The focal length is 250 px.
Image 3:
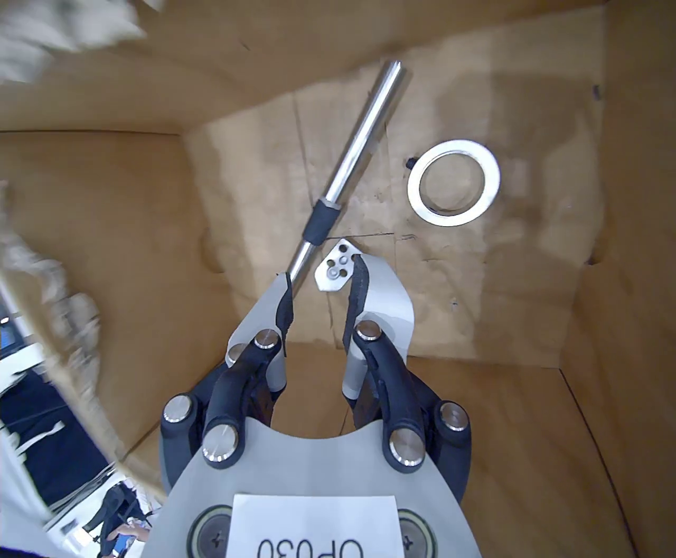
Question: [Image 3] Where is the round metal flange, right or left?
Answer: Right.

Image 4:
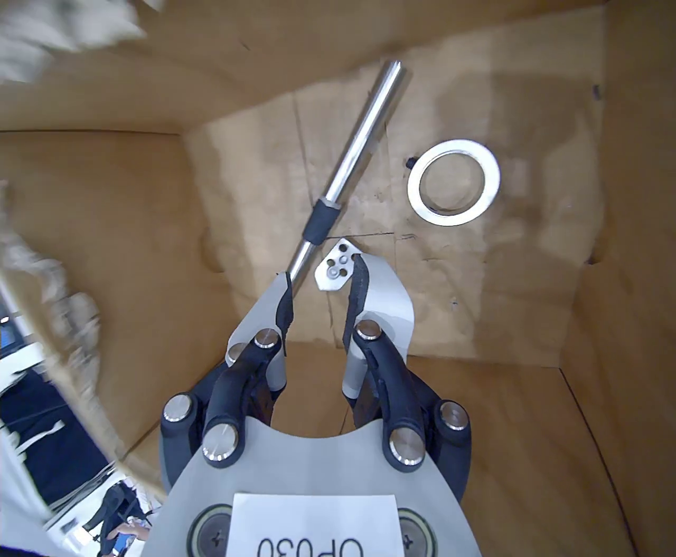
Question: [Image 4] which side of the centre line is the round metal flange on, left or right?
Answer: Right.

